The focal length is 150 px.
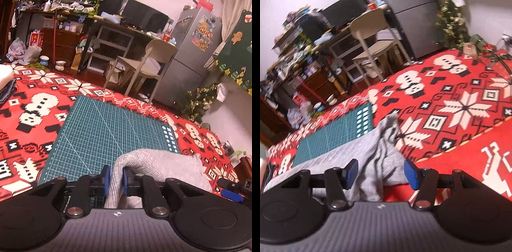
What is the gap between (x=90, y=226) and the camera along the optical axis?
0.152 ft

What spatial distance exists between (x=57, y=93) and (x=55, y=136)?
153mm

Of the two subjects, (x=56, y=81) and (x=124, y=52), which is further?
(x=124, y=52)

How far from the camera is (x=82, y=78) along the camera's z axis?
1.55 m

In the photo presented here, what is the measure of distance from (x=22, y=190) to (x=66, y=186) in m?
0.13

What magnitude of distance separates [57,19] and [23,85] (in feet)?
5.30

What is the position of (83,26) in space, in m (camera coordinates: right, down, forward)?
(-0.485, -1.216, 1.389)

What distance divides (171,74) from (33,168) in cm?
172.1

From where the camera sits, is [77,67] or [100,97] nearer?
[100,97]

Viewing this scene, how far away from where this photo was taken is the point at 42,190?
0.07 metres

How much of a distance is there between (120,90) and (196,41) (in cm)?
110.1

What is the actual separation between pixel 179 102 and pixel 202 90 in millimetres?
338

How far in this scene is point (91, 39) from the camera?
4.985ft

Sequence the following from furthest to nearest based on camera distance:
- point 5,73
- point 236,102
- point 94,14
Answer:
point 94,14 → point 236,102 → point 5,73

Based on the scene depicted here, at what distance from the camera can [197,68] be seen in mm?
1520

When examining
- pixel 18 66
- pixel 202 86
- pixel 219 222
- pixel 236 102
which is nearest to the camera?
pixel 219 222

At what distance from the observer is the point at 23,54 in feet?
4.65

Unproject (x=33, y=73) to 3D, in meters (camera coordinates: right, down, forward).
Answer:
(-0.293, -0.177, 0.373)

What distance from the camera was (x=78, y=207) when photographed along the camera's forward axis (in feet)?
0.19

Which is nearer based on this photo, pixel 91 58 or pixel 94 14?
pixel 94 14

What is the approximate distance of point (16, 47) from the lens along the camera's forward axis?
4.316 feet

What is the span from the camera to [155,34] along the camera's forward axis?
62.43 inches

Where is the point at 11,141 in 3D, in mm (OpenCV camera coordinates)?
(-195, 24, 190)
